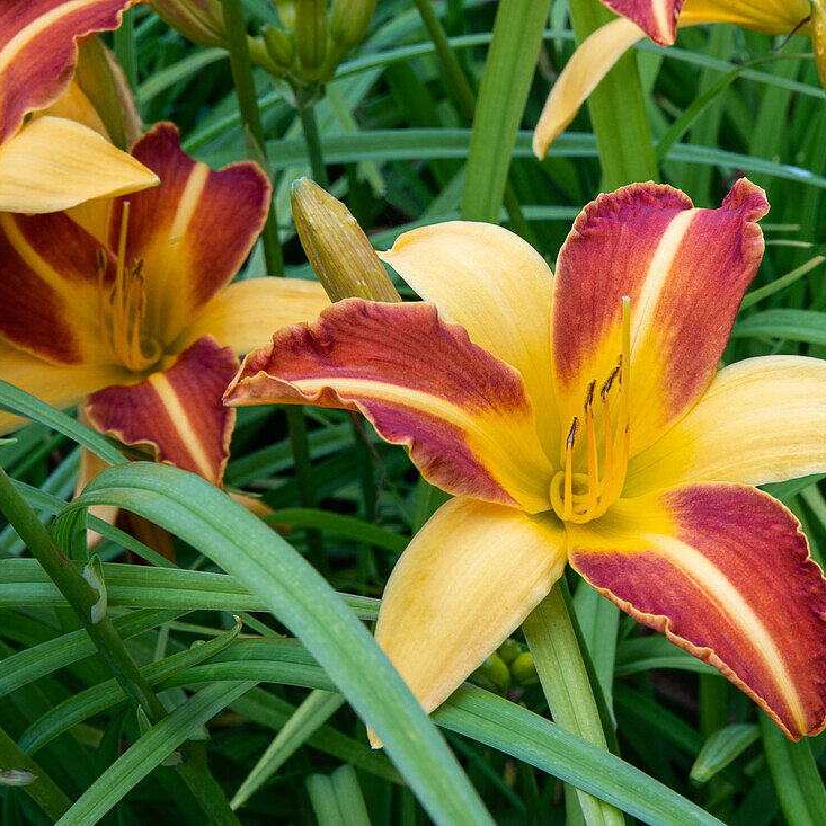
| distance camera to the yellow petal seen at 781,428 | 28 cm |
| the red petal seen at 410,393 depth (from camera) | 26 cm |
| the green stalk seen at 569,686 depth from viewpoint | 26 cm |
